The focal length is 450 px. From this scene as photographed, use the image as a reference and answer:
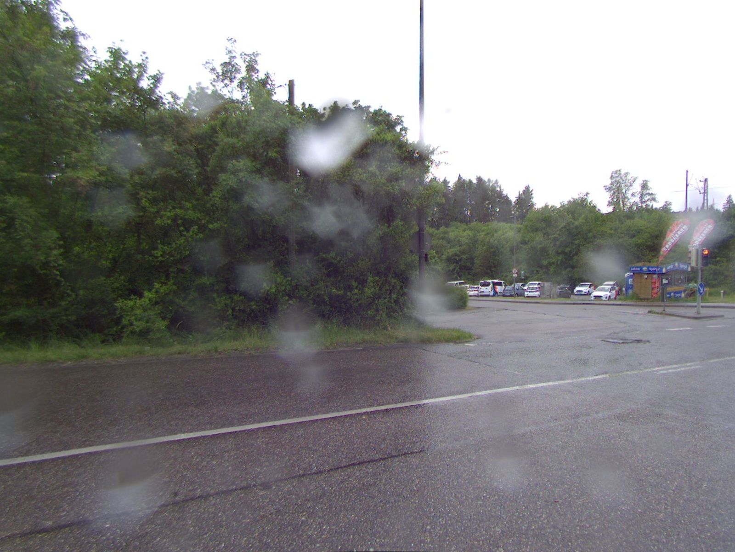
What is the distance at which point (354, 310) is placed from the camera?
37.8 feet

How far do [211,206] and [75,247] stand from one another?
2.56 m

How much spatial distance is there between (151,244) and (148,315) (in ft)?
5.88

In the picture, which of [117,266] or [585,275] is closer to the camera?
[117,266]

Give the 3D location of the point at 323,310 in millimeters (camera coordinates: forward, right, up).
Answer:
(11636, -1122, -857)

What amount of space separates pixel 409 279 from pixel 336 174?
153 inches

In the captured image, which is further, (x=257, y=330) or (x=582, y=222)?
(x=582, y=222)

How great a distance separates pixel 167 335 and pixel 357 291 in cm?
445

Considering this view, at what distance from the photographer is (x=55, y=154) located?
8892 mm

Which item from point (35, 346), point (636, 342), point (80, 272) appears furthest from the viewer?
point (636, 342)

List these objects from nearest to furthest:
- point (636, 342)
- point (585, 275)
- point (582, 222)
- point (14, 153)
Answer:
point (14, 153), point (636, 342), point (585, 275), point (582, 222)

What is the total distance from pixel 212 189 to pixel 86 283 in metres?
2.93

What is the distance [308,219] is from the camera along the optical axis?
12483 mm

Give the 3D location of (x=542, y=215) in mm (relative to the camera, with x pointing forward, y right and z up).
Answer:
(75333, 29545, 9788)

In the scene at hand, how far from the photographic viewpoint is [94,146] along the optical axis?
28.9 ft

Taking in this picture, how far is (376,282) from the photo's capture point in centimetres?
1196

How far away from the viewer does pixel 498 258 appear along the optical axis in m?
71.6

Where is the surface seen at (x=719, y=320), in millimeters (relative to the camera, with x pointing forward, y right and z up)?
(17237, 13850, -1679)

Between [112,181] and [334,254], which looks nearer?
[112,181]

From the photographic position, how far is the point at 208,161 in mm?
10181

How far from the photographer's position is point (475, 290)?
54.1m

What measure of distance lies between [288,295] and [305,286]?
1.13 meters

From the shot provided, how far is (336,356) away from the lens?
11303 millimetres
